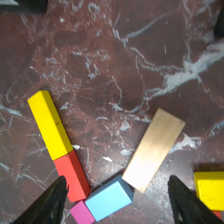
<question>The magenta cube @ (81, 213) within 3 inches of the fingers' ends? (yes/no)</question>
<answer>No.</answer>
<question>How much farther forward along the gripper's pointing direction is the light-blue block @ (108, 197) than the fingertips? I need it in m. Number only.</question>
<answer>0.033</answer>
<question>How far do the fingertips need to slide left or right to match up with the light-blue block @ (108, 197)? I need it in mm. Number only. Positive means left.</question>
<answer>10</answer>
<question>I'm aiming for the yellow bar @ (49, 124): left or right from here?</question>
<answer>left</answer>
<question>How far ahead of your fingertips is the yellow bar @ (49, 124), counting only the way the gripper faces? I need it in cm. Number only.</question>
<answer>8.6</answer>
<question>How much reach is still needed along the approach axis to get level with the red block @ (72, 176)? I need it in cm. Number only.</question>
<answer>5.3</answer>
